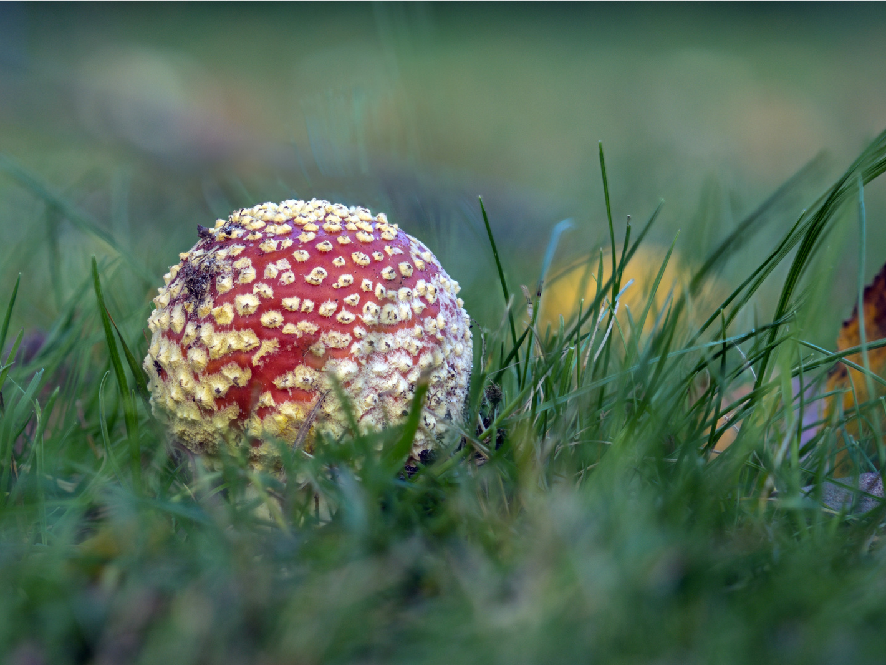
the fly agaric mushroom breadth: 6.1 centimetres.
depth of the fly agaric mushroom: 17.1 centimetres.
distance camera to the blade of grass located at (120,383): 17.3 centimetres.
